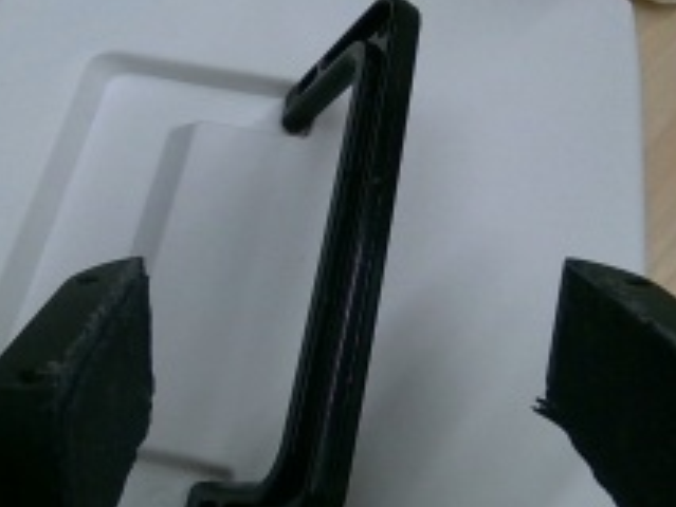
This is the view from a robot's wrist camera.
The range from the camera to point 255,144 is 16.8 centimeters.
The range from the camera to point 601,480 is 9.1 centimeters.
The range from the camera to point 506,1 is 19.2 centimeters.
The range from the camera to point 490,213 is 16.7 centimeters.
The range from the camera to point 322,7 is 18.6 centimeters.
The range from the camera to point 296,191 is 16.3 centimeters.
